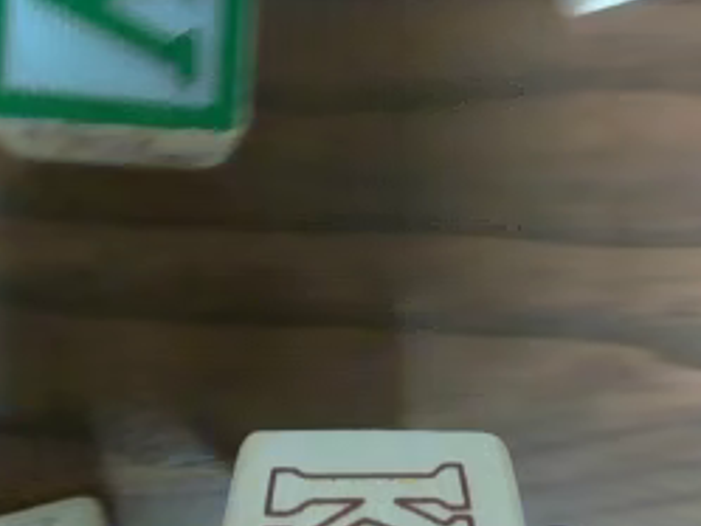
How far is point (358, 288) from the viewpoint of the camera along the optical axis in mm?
135

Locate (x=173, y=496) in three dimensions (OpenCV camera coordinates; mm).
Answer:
(-25, 33, 128)

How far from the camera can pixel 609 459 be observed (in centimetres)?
14.3

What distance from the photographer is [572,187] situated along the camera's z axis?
142 millimetres

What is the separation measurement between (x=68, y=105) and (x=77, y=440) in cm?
5.1

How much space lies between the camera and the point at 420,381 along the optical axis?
5.37 inches

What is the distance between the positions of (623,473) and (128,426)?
0.250 feet

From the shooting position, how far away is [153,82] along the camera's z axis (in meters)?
0.099

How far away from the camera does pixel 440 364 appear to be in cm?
13.7

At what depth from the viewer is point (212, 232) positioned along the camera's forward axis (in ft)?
0.428

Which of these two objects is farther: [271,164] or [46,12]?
[271,164]

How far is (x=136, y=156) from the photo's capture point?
118mm

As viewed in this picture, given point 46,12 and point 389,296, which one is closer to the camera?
point 46,12

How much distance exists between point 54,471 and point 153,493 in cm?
1.4

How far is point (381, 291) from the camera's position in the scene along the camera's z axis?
13.5 centimetres

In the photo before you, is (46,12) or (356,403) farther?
(356,403)

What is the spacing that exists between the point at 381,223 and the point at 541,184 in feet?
0.086

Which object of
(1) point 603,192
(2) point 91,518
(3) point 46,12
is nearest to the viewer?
(3) point 46,12

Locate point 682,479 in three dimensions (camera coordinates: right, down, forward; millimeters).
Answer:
(53, 35, 145)

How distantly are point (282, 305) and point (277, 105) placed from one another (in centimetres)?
2.9

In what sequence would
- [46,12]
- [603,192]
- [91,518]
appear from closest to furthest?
[46,12]
[91,518]
[603,192]

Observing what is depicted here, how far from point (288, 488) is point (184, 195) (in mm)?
53

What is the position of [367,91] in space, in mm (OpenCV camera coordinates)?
(3, -25, 136)
